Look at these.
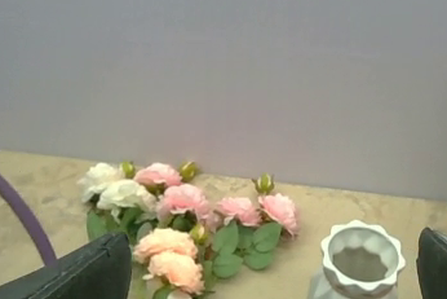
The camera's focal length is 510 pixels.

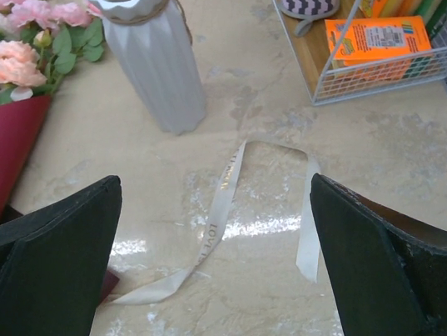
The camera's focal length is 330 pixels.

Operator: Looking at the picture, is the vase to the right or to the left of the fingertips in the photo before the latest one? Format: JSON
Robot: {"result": "right"}
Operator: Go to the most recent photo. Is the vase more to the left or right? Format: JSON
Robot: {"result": "left"}
